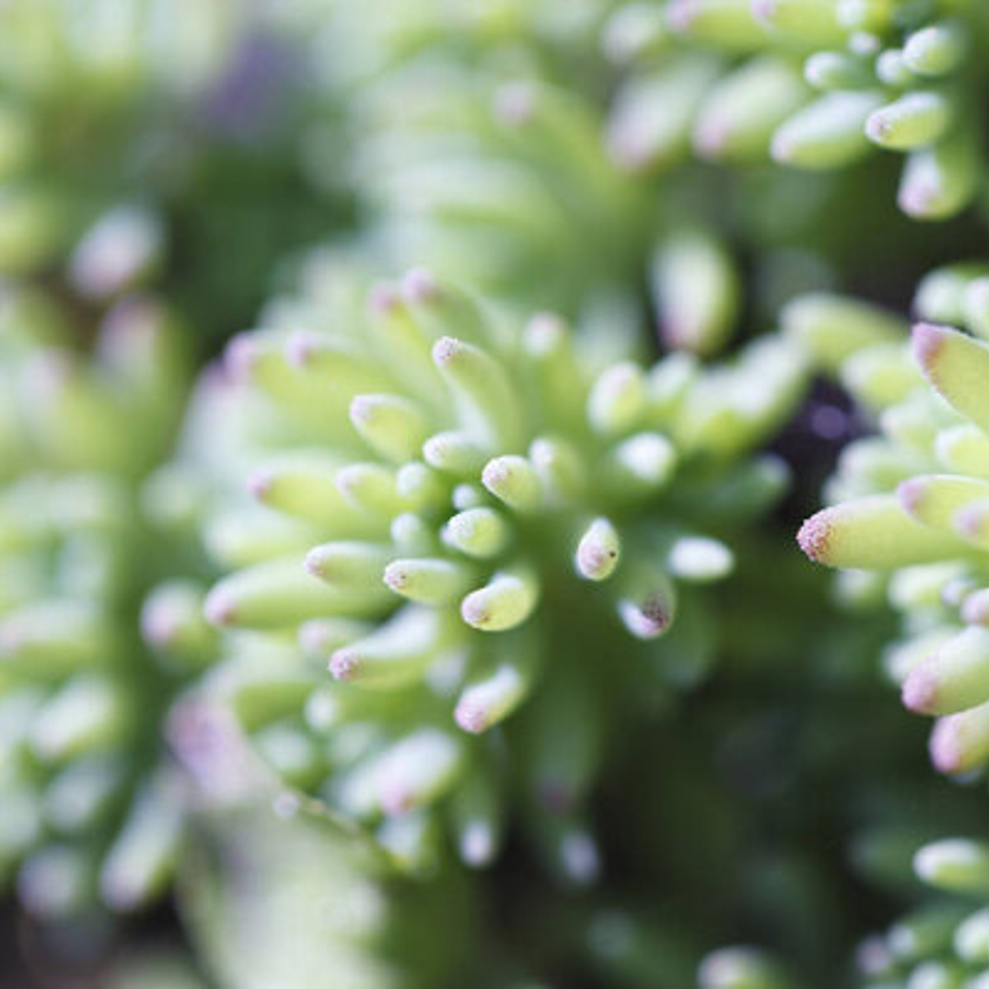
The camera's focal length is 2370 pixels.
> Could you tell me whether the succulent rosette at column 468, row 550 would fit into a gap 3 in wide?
yes
